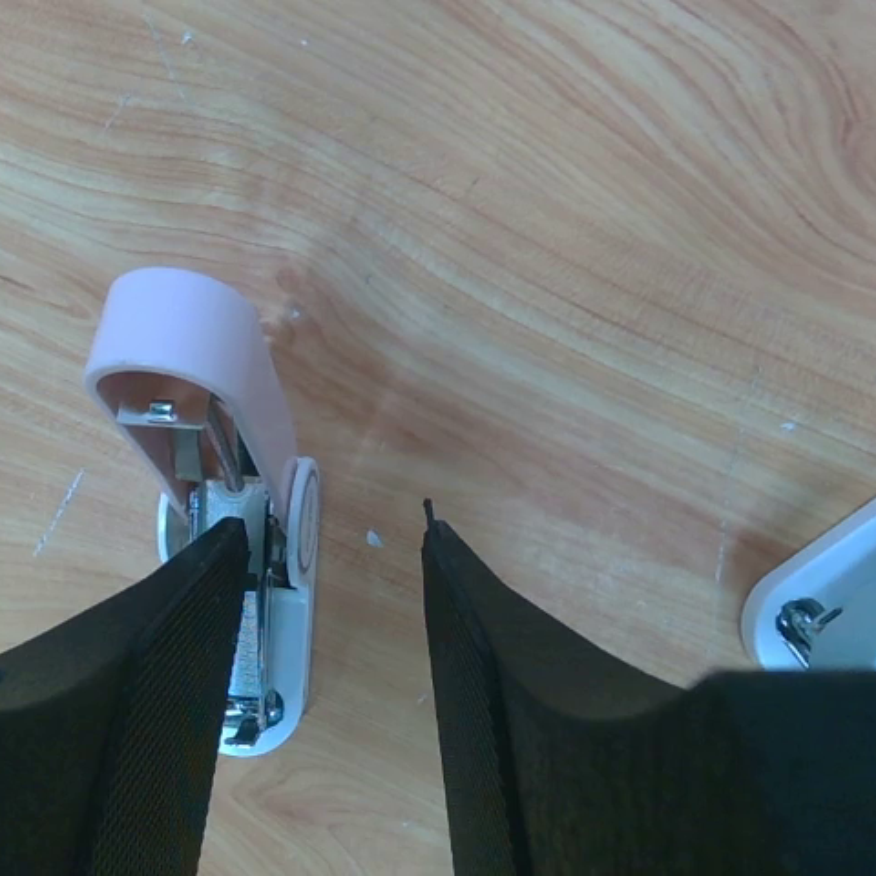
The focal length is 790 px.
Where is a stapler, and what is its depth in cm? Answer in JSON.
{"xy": [179, 365], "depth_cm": 9.9}
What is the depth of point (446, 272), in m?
0.165
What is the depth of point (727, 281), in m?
0.160
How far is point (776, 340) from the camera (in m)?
0.160
